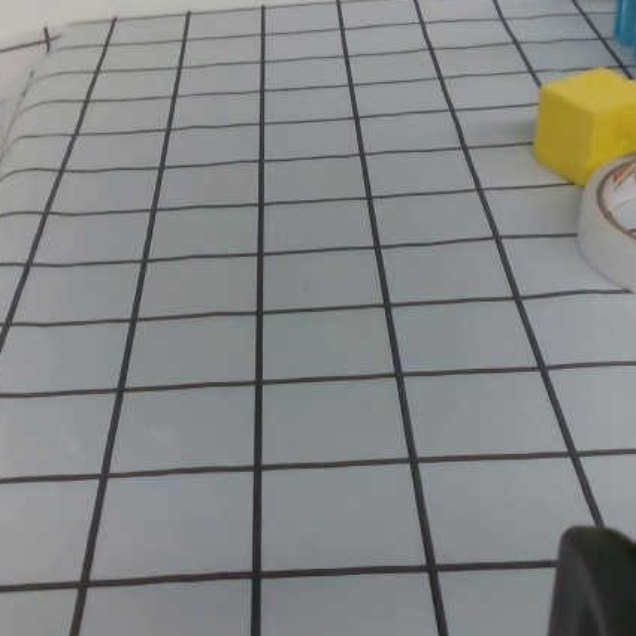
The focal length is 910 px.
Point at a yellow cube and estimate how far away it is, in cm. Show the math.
Pixel: (596, 114)
Edge pixels: (580, 184), (605, 69)
Apparent span = √((605 − 580)² + (184 − 69)²) = 118 px
Actual span ≈ 5.6 cm
Depth = focal length × actual span / apparent span = 910 × 5.6 / 118 = 43.2 cm
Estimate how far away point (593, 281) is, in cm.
36.8
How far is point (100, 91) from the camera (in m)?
0.548
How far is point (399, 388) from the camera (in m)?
0.326
